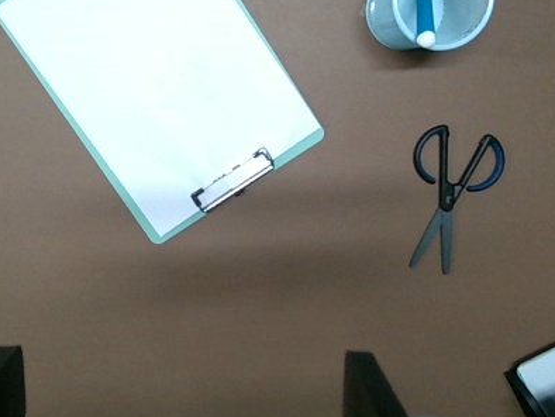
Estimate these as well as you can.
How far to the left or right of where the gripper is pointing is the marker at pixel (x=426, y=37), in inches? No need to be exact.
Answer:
Right: 7 inches.
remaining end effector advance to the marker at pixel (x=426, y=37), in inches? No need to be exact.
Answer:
12 inches.
